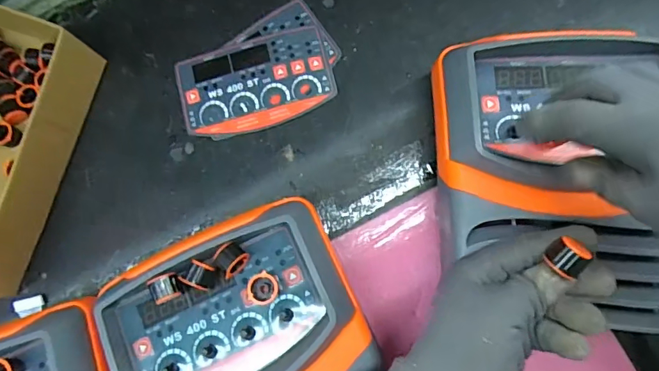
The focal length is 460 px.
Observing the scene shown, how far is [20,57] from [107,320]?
288 millimetres

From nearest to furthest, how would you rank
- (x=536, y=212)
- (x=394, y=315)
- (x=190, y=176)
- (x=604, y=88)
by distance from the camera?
1. (x=604, y=88)
2. (x=536, y=212)
3. (x=394, y=315)
4. (x=190, y=176)

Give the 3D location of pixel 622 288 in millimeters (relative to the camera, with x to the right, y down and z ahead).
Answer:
(225, 79, 354)

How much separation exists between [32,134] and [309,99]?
248mm

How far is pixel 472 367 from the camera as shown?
26.2cm

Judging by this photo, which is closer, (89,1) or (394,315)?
(394,315)

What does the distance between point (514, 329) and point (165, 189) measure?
341 millimetres

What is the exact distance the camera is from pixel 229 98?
0.461 m

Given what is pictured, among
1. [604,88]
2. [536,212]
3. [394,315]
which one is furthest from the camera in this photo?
[394,315]

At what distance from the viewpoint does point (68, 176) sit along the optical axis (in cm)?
46.6

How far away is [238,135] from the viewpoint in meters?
0.458

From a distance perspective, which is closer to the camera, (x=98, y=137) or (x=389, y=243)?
(x=389, y=243)

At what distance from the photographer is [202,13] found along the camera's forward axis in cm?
47.8

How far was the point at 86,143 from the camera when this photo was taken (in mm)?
472

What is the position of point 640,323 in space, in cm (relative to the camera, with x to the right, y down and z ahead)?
(23.4, 10.4, 34.7)

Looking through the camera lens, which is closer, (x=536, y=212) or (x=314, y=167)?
(x=536, y=212)

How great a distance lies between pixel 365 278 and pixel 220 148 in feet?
0.628

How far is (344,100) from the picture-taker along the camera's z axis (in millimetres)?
453

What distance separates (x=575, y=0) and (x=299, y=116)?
293mm

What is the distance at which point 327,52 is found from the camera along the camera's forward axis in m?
0.461

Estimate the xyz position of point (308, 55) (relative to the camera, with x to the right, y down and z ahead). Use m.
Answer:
(-0.021, -0.129, 0.458)

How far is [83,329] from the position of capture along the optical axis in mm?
380

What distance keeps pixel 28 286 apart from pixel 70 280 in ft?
0.139
